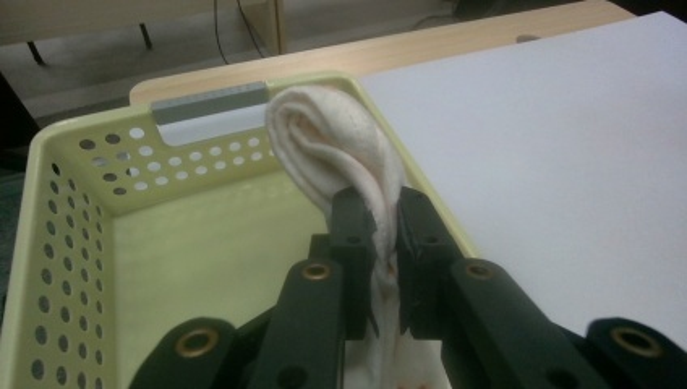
point-to-point distance the point at <475, 170>–the pale green basket at <73, 211>	31cm.
the point at <123, 51> z distance from camera	145cm.
the point at <666, 174> / the point at <60, 136> distance	51cm.
the pale green basket at <73, 211> range from camera	22cm.
farther object (the point at <60, 136> | the point at <666, 174>)	The point at <666, 174>.
lens-to-point at <475, 170> distance	33cm.
the point at <384, 18> z distance from camera	178cm.
more distant of the point at <313, 174> / the point at <287, 68>	The point at <287, 68>.
